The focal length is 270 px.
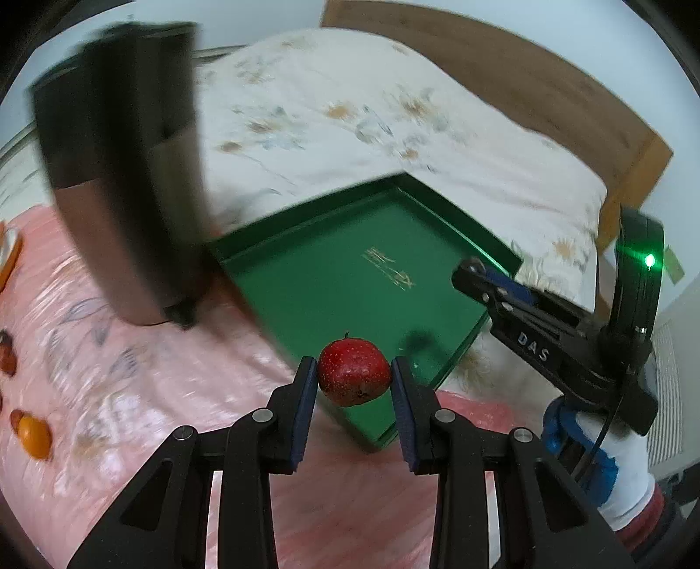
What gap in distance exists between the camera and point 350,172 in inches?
14.53

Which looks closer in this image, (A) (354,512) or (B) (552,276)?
(A) (354,512)

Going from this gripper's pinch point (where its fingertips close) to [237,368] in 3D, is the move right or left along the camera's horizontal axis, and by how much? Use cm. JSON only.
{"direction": "left", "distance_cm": 8.7}

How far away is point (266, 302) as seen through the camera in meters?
0.229

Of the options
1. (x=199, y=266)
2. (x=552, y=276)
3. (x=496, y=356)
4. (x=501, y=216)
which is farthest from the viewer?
(x=501, y=216)

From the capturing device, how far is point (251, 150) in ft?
1.189

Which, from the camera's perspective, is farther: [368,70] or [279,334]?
[368,70]

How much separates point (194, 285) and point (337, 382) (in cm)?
17.2

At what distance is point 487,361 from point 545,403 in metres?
0.087

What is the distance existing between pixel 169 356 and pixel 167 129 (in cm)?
17.0

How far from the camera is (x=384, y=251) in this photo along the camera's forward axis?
29.8 cm

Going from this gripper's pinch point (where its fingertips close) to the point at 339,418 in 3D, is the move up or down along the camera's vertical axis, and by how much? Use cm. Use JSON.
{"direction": "down", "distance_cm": 5.0}

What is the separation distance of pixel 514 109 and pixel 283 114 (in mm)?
843

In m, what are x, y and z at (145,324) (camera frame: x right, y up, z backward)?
(-0.190, -0.027, -0.193)

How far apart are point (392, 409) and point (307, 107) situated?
2.046 feet

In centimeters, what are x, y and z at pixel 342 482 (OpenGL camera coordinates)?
(-0.6, -12.3, -14.6)

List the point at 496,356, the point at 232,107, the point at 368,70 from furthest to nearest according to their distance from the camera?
the point at 368,70
the point at 232,107
the point at 496,356

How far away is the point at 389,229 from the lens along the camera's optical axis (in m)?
0.324

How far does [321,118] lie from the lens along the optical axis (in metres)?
0.486

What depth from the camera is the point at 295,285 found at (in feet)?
0.806

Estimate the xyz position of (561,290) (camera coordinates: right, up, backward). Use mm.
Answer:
(318, 7, -315)

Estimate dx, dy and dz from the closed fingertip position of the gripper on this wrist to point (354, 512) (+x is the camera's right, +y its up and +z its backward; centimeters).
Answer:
(0.2, -10.5, -0.1)

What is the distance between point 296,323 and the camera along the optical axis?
0.735 feet

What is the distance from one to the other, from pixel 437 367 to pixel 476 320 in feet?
0.263

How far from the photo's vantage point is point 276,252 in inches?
10.41

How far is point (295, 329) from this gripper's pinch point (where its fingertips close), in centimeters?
10.1

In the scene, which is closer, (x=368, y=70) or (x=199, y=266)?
(x=199, y=266)
